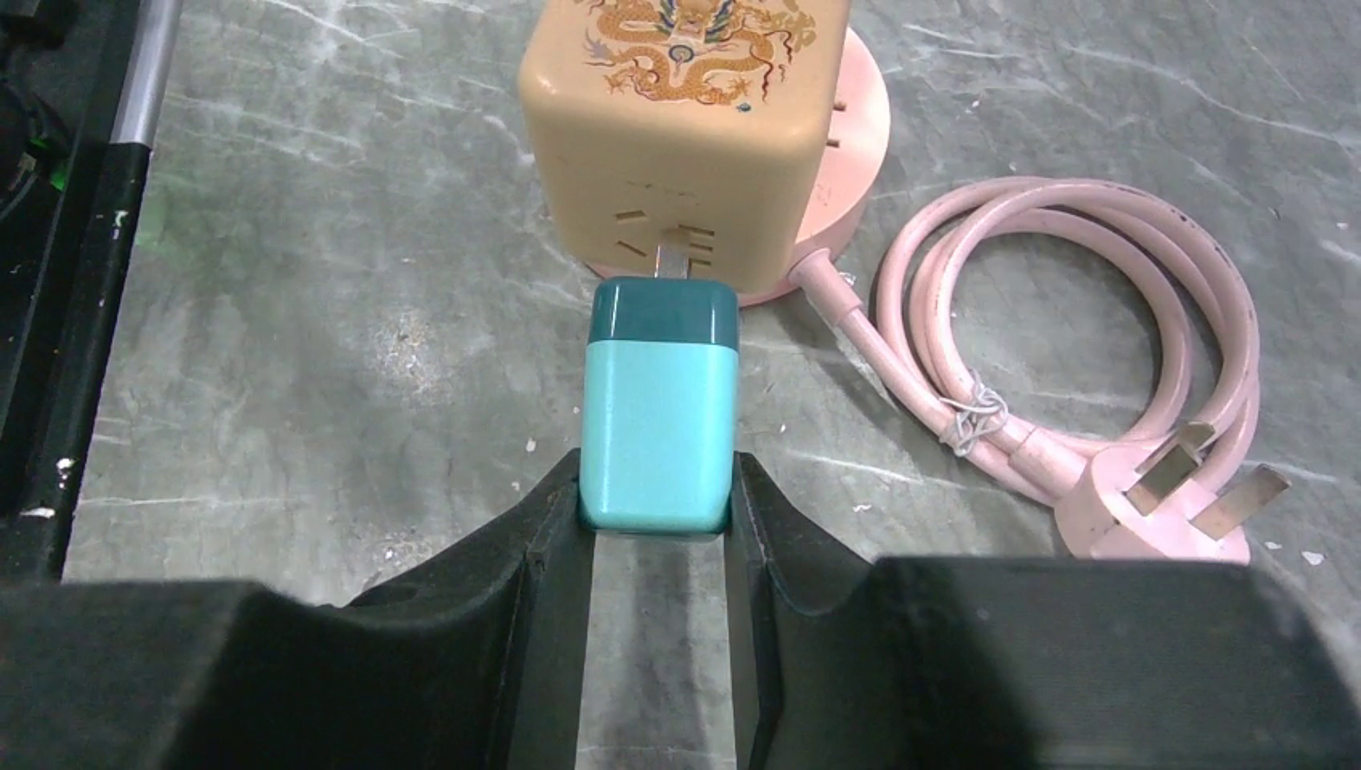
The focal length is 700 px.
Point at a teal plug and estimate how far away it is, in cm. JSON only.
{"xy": [658, 409], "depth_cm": 11.6}
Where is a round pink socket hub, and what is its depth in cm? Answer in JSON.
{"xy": [857, 137], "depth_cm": 19.0}
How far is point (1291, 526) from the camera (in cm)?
18.6
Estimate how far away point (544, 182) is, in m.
0.142
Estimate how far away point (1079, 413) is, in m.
0.195
